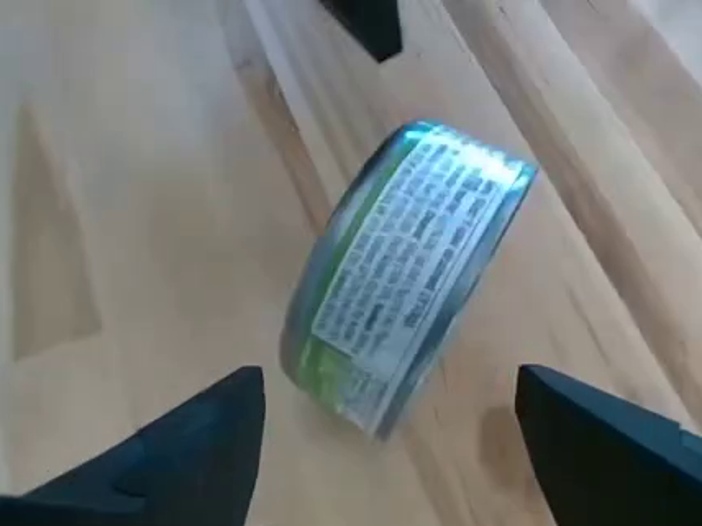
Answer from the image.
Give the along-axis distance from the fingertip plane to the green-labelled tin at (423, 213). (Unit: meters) Approx. 0.021m
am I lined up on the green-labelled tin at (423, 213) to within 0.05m Yes
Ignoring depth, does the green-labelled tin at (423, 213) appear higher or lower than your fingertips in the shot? Higher
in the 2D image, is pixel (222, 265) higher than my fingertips Yes
